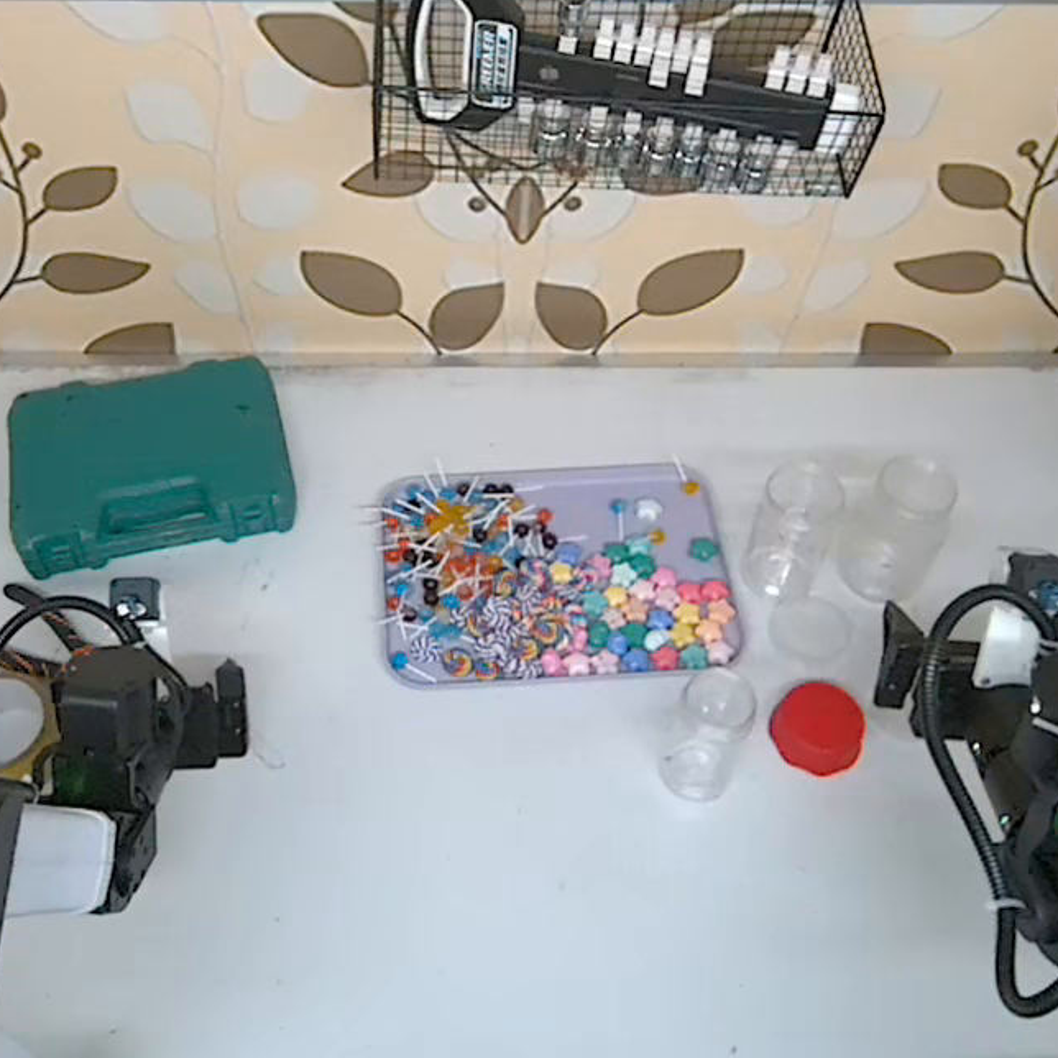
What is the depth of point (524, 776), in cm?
99.4
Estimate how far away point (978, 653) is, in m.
0.776
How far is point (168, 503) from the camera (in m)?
1.076
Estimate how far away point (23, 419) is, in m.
1.133
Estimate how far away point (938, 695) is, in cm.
79.3
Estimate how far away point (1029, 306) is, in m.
1.207
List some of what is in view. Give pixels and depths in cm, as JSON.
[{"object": "clear plastic jar lid", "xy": [804, 631], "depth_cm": 102.8}, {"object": "black socket set rack", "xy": [470, 56], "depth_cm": 87.3}]
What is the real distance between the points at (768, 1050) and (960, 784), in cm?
27.4
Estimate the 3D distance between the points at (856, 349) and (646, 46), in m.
0.530
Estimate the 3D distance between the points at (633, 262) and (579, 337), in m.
0.111
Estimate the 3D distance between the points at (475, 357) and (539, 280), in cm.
12.1
